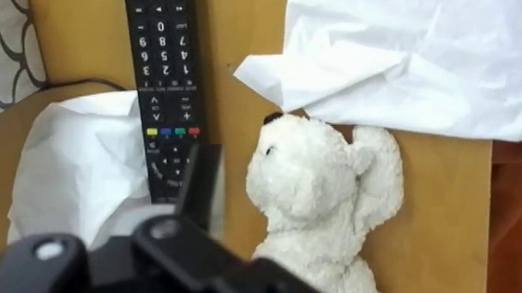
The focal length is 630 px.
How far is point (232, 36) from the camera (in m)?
0.468
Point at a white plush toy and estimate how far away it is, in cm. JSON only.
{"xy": [325, 182], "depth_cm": 41.8}
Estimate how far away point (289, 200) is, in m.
0.420
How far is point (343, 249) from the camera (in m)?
0.443
